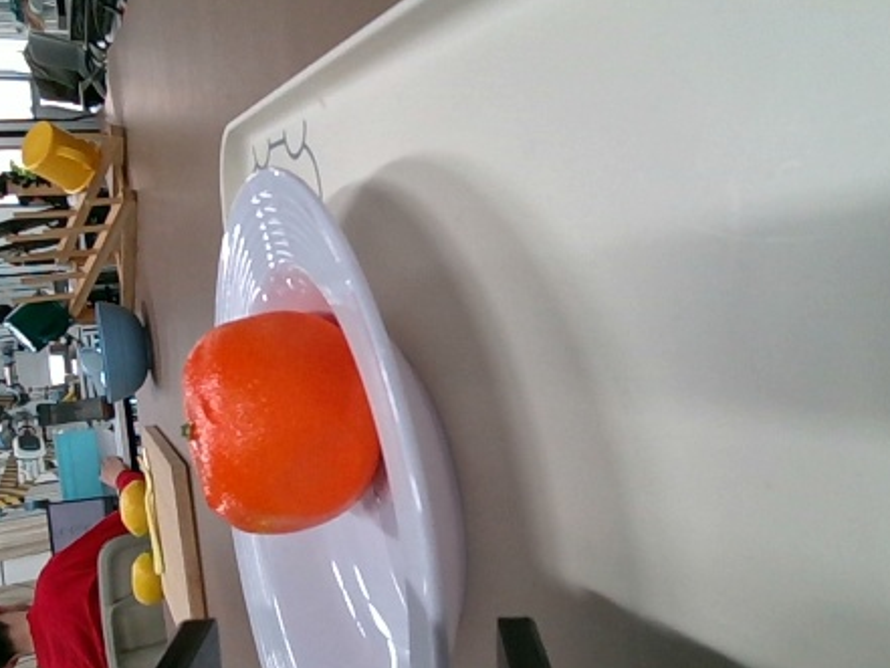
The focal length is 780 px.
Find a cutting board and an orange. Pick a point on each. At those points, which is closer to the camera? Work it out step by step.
Cutting board: at (164, 465), depth ≈ 86.9 cm
Orange: at (285, 449), depth ≈ 23.7 cm
Depths: 23.7 < 86.9
Answer: orange
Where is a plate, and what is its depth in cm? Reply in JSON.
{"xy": [352, 596], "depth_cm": 30.3}
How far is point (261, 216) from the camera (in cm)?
25.8
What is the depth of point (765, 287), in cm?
11.6
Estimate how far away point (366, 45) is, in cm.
21.9
